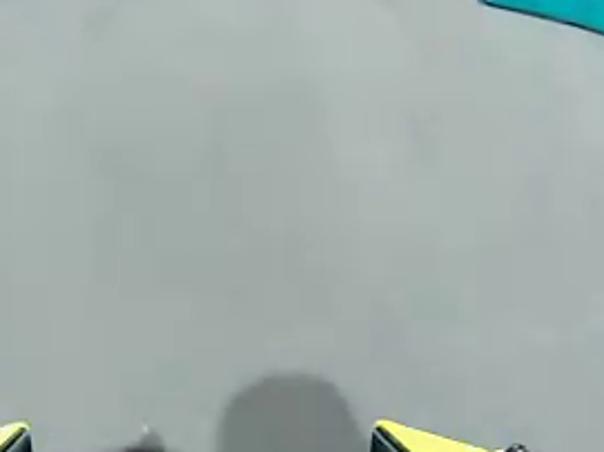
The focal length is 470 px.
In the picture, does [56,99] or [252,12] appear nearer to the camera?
[56,99]

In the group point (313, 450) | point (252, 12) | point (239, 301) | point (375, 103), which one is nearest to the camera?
point (313, 450)

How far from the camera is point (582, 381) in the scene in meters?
0.263

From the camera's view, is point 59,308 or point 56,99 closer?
point 59,308

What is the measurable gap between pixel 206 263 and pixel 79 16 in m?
0.259

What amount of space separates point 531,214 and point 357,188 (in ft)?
0.446

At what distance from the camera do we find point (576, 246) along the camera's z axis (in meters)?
0.314

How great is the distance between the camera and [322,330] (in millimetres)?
250

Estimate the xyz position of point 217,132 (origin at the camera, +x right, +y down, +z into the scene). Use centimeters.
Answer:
(-5.4, -6.2, 30.2)

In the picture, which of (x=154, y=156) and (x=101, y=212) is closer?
(x=101, y=212)

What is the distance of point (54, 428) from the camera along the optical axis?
19.7 cm

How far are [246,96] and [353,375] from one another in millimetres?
198

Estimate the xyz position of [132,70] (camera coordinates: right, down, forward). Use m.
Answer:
(-0.120, -0.118, 0.320)

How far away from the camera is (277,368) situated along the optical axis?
0.236 m

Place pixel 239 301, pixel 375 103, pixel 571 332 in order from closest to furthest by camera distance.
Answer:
pixel 239 301
pixel 571 332
pixel 375 103

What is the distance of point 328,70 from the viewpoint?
1.146 feet

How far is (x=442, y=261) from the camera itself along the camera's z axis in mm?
284

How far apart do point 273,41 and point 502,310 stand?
258mm

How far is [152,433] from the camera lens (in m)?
0.208

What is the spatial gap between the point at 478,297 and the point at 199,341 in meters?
0.169

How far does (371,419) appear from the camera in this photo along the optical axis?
0.231 m

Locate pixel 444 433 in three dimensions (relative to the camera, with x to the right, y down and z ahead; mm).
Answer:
(83, 110, 234)

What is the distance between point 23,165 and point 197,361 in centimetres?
17.2
